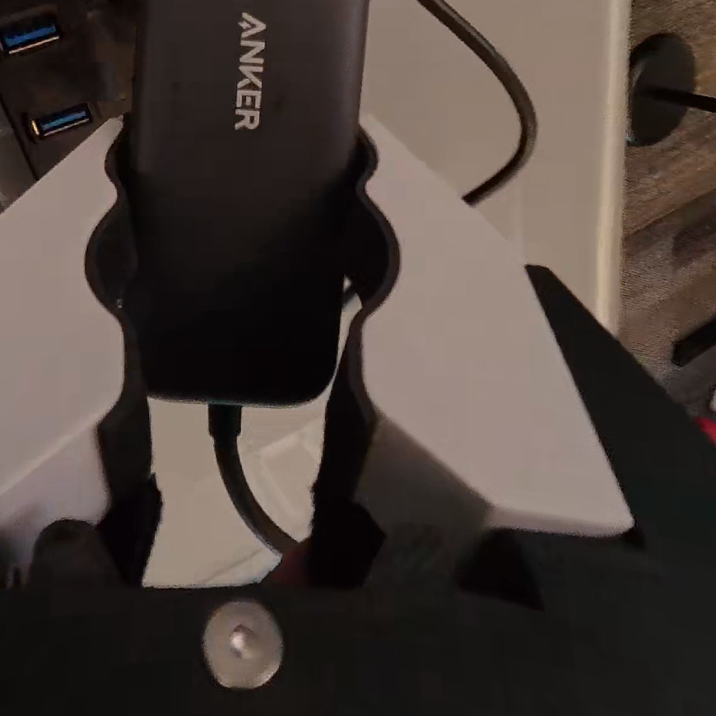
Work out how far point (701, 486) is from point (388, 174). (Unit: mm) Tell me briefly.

They're about 60 millimetres apart.

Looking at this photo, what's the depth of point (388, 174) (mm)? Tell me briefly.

Estimated at 110 millimetres.

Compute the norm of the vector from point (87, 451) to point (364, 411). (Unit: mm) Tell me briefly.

Somewhere around 30 millimetres.

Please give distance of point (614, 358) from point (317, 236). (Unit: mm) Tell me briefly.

Approximately 51 millimetres.

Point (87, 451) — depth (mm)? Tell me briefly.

69 millimetres, roughly.

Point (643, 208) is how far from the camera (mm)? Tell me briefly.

Depth: 1690 millimetres.

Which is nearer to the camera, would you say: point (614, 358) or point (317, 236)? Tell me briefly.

Pretty sure it's point (614, 358).

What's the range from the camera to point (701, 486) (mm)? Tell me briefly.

77 millimetres or so.

